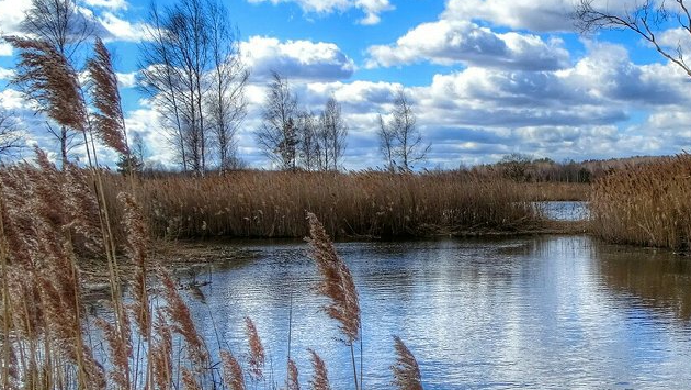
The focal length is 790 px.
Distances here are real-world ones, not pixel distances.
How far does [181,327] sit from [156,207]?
1120 centimetres

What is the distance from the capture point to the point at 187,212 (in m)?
16.1

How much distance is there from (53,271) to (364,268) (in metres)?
8.09

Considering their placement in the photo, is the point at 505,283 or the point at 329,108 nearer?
the point at 505,283

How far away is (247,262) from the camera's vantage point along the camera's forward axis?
11.3 meters

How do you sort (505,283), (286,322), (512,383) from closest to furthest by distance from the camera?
(512,383), (286,322), (505,283)

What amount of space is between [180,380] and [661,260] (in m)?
7.71

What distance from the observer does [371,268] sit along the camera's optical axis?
1028cm

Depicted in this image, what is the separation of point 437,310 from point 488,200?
364 inches

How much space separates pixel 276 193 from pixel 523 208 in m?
5.02

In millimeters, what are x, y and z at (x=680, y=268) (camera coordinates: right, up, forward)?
(4133, -911, 9293)

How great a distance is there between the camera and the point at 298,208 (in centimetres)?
1545

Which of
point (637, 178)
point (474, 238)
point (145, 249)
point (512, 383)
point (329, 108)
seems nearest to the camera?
point (145, 249)

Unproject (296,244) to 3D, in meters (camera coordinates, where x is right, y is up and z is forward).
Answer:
(-0.83, -0.88, 14.30)

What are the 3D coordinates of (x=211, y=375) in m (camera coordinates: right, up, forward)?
(-0.77, -1.05, 4.79)

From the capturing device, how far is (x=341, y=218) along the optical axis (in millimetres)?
15447

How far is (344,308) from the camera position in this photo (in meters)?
2.28

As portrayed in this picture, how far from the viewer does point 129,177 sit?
257cm

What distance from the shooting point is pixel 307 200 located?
51.2ft

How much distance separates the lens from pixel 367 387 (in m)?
4.54

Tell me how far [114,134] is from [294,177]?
14209 mm

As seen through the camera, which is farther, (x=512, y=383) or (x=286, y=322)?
(x=286, y=322)

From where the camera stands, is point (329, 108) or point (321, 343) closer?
point (321, 343)
